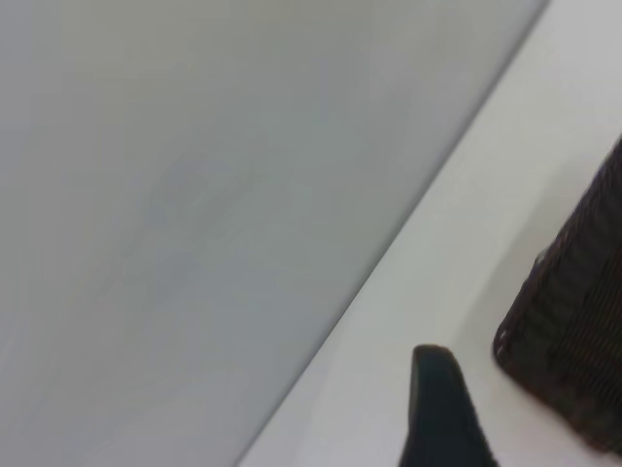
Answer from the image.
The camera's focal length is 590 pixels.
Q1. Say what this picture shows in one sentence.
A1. It shows a slanted close view of a white surface beside a plain grey one, with a dark textured object at the right and a dark gripper tip at the bottom.

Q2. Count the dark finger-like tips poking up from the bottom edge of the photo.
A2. One

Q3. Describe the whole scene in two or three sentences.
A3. A tilted, blurry view shows a plain grey surface on the left meeting a white surface along a diagonal edge. A dark object with a mesh-like texture is partly visible at the right edge. A dark, rounded finger-like tip, probably part of the gripper, pokes up from the bottom.

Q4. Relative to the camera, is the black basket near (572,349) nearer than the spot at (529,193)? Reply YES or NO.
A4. YES

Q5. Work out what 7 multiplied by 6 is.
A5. 42

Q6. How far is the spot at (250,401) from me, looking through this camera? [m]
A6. That's 0.872 metres.

